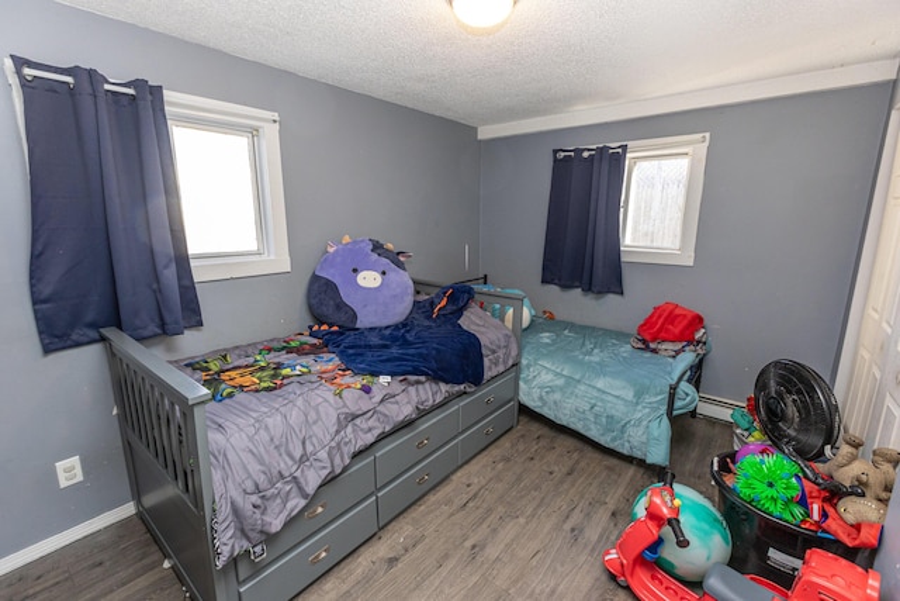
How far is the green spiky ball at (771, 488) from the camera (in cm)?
135.4
